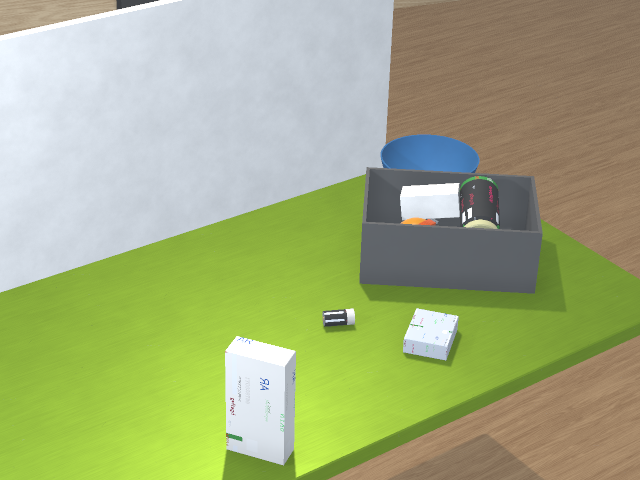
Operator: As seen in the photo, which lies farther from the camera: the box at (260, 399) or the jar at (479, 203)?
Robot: The jar.
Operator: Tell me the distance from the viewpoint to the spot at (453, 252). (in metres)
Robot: 2.25 m.
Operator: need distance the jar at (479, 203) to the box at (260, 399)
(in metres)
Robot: 0.64 m.
